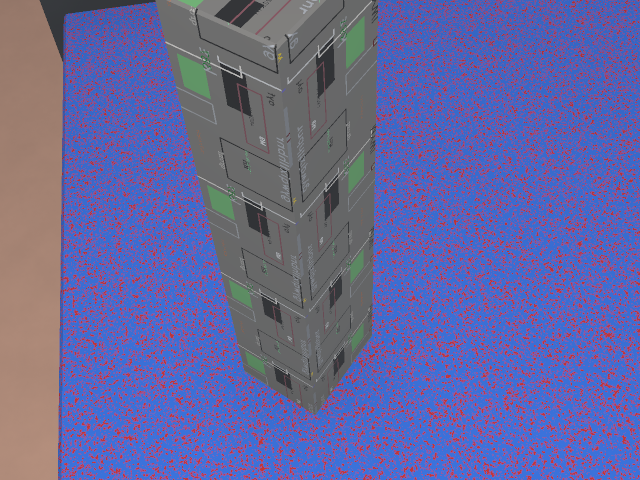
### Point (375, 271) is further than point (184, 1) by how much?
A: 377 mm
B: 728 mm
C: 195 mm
C

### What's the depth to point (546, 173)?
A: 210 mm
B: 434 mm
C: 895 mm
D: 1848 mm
B

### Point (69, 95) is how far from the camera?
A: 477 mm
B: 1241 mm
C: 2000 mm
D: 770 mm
A

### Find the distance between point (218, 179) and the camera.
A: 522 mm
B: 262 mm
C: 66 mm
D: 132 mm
B

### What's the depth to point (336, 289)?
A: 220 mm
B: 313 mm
B

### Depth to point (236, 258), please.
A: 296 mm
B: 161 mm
A

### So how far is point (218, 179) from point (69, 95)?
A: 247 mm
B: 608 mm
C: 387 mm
A

